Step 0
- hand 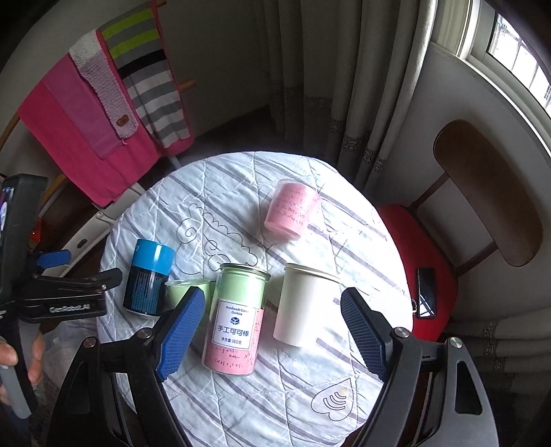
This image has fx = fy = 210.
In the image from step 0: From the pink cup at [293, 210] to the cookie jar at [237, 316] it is one hundred forty-four millimetres.
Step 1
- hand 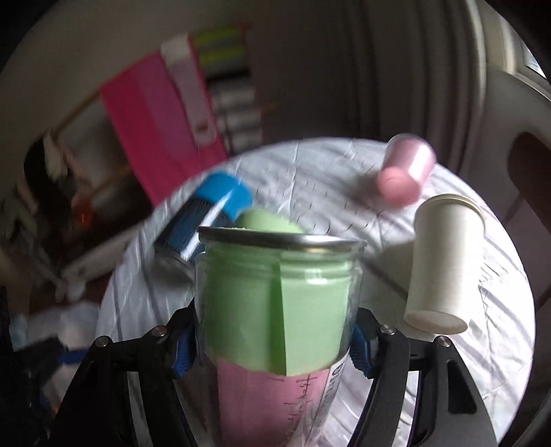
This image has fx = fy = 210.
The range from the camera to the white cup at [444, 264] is one hundred seven millimetres.
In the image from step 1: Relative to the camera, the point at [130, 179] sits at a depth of one thousand one hundred sixty-five millimetres.
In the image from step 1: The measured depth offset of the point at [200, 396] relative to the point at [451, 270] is twenty-nine millimetres.
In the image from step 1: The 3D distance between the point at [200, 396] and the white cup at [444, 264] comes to two hundred eleven millimetres.
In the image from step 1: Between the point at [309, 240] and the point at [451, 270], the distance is one hundred eighteen millimetres.
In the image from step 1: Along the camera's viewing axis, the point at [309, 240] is sixty millimetres out.
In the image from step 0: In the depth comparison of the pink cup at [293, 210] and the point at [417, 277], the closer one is the pink cup at [293, 210].
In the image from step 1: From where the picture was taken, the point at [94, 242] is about one thousand sixty-nine millimetres away.
